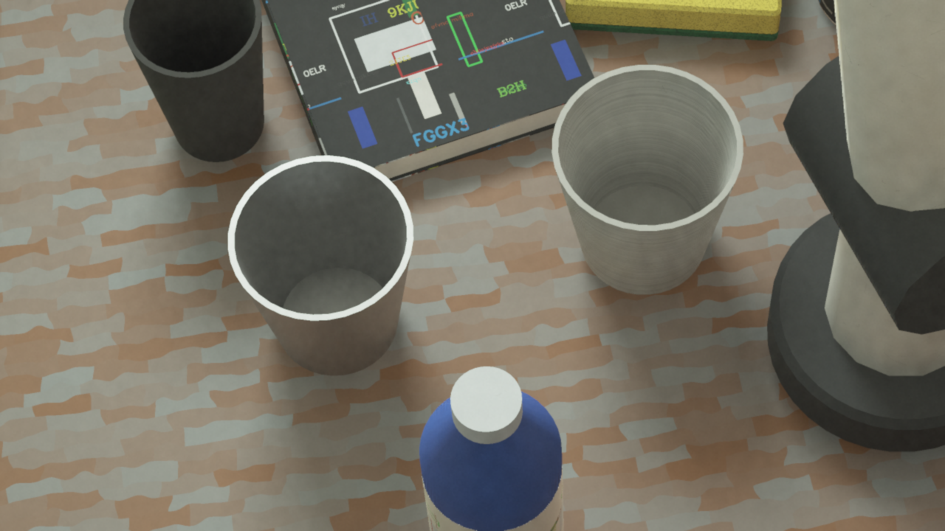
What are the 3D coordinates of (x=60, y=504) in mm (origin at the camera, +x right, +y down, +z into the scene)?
(-202, 118, 1248)

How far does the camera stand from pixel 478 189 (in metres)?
1.32

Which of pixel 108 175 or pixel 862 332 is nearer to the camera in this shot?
pixel 862 332

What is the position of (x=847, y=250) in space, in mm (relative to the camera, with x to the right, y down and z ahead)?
(171, -7, 1159)

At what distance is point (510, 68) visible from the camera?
4.350ft

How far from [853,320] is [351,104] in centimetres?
29.3

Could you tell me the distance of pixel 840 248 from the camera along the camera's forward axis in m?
1.18

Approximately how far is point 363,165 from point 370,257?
7.2 centimetres

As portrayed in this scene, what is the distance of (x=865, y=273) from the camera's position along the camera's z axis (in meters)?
1.15

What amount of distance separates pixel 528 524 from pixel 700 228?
18.4cm

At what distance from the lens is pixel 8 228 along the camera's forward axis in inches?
51.93

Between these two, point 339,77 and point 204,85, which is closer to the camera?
point 204,85

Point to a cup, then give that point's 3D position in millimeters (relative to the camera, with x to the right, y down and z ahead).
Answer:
[325, 259], at (-75, -3, 1290)

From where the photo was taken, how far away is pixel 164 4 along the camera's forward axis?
128.2 cm

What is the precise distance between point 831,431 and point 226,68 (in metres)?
0.34

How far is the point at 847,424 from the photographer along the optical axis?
122.6 centimetres

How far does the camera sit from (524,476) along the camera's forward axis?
109.2 centimetres
